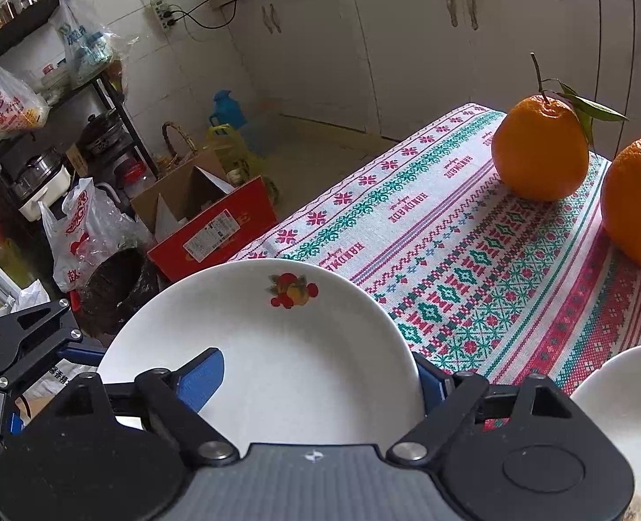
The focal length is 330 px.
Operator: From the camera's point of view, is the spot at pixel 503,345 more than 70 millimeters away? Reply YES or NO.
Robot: YES
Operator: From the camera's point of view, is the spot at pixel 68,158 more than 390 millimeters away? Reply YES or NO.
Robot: YES
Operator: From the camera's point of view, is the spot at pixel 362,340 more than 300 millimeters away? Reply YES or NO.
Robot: NO
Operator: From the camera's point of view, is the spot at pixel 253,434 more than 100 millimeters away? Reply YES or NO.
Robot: YES
